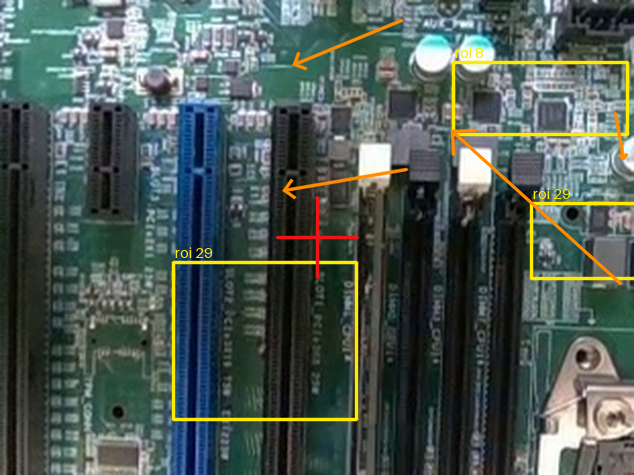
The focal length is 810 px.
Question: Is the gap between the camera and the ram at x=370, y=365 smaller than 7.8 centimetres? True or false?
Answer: False.

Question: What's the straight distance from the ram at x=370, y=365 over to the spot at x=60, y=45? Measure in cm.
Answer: Roughly 10.3 centimetres.

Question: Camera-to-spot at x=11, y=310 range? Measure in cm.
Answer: Roughly 17.7 centimetres.

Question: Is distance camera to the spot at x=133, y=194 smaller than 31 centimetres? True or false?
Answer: True.

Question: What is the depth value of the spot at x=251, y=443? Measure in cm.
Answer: Roughly 18.4 centimetres.

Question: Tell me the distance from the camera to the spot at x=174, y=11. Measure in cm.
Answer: Roughly 19.1 centimetres.

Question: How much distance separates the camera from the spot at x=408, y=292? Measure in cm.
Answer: Roughly 18.0 centimetres.

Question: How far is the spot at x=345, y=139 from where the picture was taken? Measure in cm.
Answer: Roughly 18.7 centimetres.

